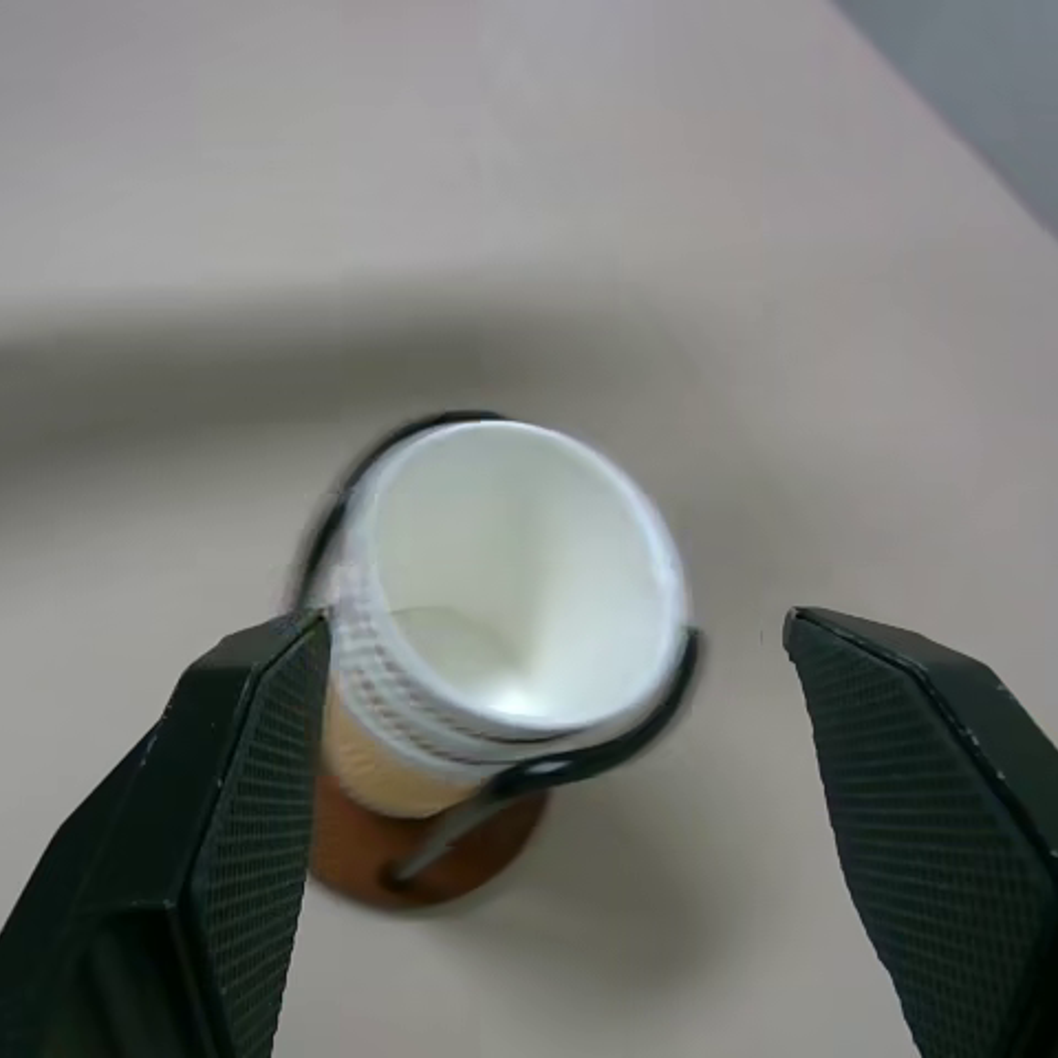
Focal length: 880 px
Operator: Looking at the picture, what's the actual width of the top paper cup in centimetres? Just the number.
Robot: 8.0
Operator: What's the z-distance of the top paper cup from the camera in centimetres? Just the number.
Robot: 22.6
